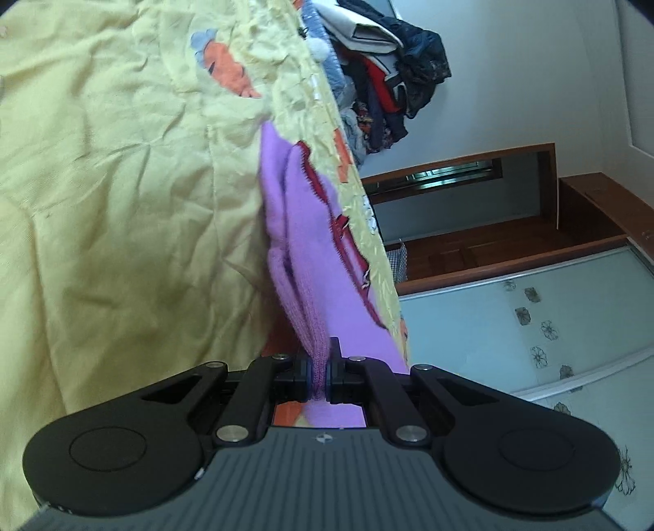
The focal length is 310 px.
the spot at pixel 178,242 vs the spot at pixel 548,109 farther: the spot at pixel 548,109
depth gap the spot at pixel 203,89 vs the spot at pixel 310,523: 14.2 centimetres
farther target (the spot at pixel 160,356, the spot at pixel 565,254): the spot at pixel 565,254
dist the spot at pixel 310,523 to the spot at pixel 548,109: 291.5 centimetres
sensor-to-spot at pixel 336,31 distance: 131.8 centimetres
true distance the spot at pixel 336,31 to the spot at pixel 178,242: 179.2 centimetres
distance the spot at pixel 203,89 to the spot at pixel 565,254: 192.5 centimetres
